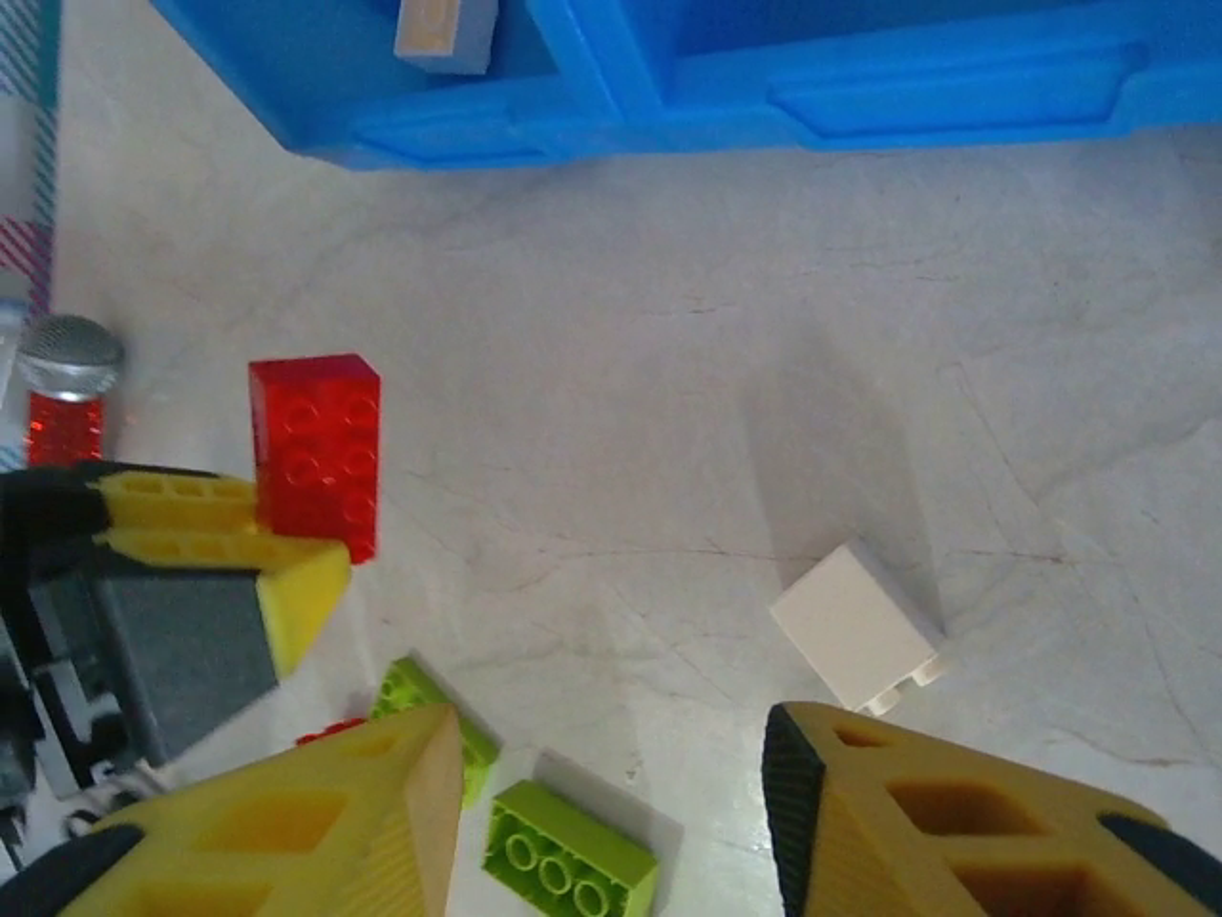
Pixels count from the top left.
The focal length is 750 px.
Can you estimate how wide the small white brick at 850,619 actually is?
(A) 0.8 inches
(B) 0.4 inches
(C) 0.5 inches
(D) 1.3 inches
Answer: (D)
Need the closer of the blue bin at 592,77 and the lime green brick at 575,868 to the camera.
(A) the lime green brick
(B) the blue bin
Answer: (B)
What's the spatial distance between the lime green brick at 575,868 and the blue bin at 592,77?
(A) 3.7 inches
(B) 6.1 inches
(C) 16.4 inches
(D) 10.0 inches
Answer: (D)
